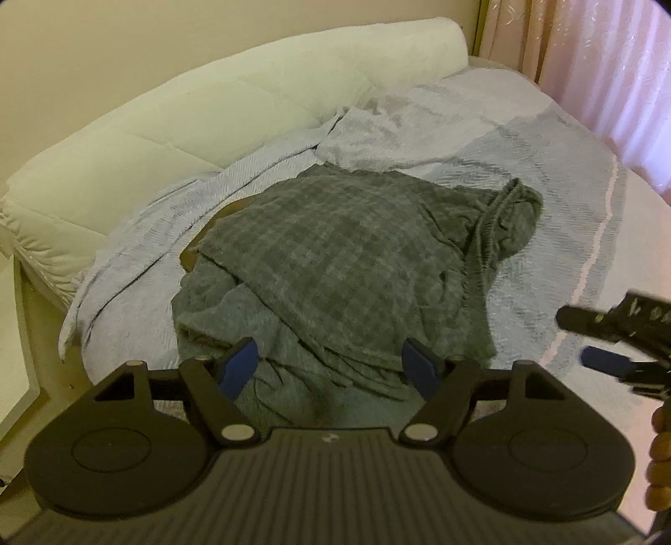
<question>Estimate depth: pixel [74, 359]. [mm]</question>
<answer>450 millimetres</answer>
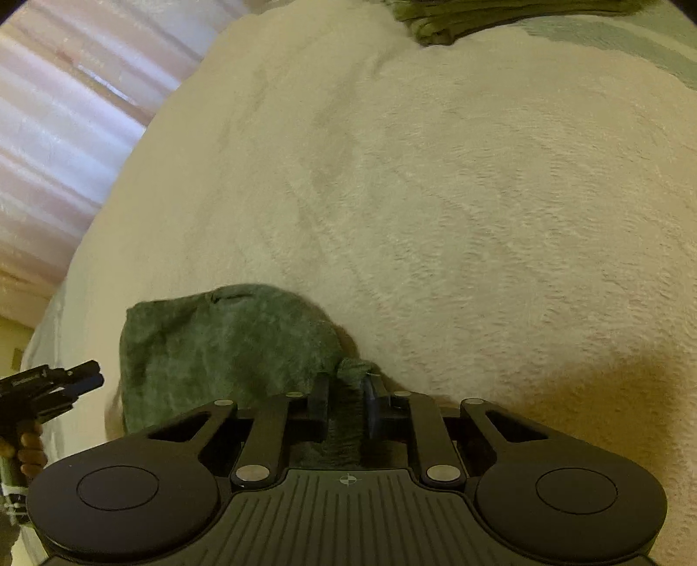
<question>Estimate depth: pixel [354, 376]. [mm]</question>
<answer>136 millimetres</answer>
